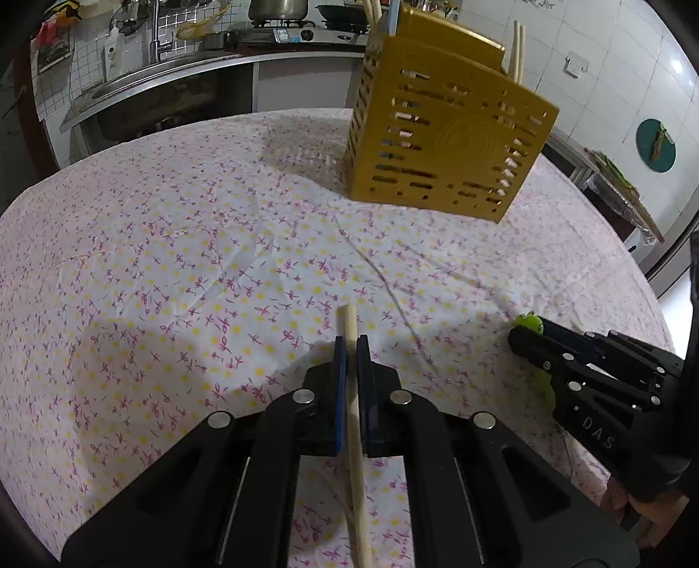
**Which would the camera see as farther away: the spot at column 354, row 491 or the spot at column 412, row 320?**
the spot at column 412, row 320

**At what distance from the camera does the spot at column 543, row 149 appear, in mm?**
930 millimeters

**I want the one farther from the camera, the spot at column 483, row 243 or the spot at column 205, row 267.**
the spot at column 483, row 243

